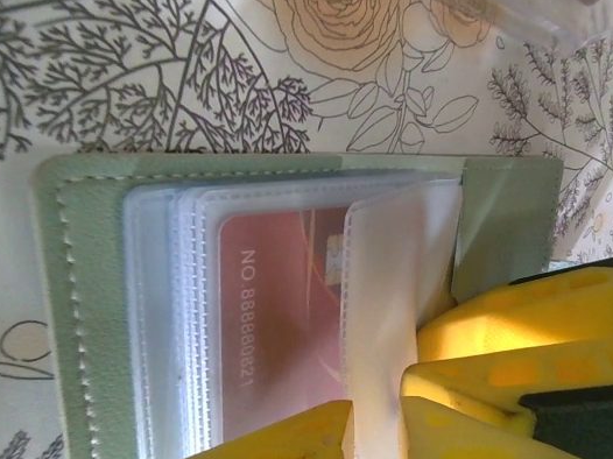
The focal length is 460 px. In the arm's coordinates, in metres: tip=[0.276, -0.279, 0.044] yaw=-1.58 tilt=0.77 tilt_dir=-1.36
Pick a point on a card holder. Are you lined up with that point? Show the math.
Card holder: pixel (86, 325)
Where the gripper would land if lowered straight down: (329, 389)
Gap right in the picture ~ -0.042 m
Gap up in the picture ~ 0.028 m
Picture right, in the arm's axes = (cos(yaw), sin(yaw)) = (cos(-1.58), sin(-1.58)) = (-0.009, -1.000)
Picture up, in the arm's axes = (-sin(yaw), cos(yaw)) = (1.000, -0.009)
Move = gap right * picture right + gap up * picture up = -0.042 * (-0.009, -1.000) + 0.028 * (1.000, -0.009) = (0.028, 0.042) m
New position = tip + move = (0.276, -0.279) + (0.028, 0.042) = (0.304, -0.237) m
Distance to move = sqrt(0.028**2 + 0.042**2) = 0.050 m
Lined up (within 0.02 m)? 0.050 >= 0.02, so no
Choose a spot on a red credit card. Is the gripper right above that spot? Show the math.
Red credit card: pixel (284, 312)
Where the gripper would land if lowered straight down: (329, 389)
Gap right in the picture ~ -0.011 m
Gap up in the picture ~ 0.024 m
Picture right, in the arm's axes = (cos(yaw), sin(yaw)) = (cos(-1.58), sin(-1.58)) = (-0.009, -1.000)
Picture up, in the arm's axes = (-sin(yaw), cos(yaw)) = (1.000, -0.009)
Move = gap right * picture right + gap up * picture up = -0.011 * (-0.009, -1.000) + 0.024 * (1.000, -0.009) = (0.024, 0.011) m
New position = tip + move = (0.276, -0.279) + (0.024, 0.011) = (0.300, -0.268) m
Distance to move = sqrt(0.024**2 + 0.011**2) = 0.026 m
Lined up (within 0.02 m)? 0.026 >= 0.02, so no
